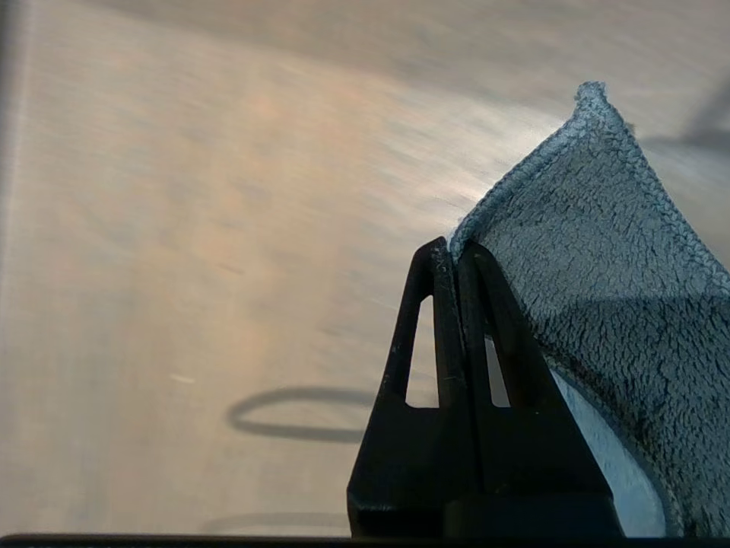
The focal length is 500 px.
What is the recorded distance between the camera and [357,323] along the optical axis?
0.21m

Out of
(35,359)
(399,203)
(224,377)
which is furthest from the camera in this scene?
(35,359)

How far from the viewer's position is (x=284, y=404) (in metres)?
0.23

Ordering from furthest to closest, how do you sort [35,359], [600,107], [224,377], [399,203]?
[35,359]
[224,377]
[399,203]
[600,107]

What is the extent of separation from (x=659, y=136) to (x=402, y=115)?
8.6cm

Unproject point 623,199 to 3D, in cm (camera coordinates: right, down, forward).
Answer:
(8.1, -2.4, 14.9)

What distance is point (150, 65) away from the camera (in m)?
0.24

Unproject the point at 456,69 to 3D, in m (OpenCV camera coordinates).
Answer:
(0.032, -0.070, 0.168)

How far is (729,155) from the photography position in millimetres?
145

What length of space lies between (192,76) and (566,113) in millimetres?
164

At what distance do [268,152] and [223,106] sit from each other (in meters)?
0.03

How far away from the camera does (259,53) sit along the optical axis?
0.21m

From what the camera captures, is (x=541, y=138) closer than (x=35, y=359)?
Yes

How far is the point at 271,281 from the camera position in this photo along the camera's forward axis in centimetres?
22.6

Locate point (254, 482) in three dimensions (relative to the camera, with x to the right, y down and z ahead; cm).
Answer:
(-5.5, 10.5, 25.4)

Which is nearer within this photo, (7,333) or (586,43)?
(586,43)

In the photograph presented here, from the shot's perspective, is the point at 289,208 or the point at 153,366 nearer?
the point at 289,208

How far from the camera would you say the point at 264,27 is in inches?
8.07

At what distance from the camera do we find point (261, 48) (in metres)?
0.21

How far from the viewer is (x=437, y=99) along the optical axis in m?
0.17

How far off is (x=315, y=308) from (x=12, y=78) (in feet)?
0.75

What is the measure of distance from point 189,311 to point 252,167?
0.08 m

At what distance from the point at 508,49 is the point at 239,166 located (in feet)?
0.40
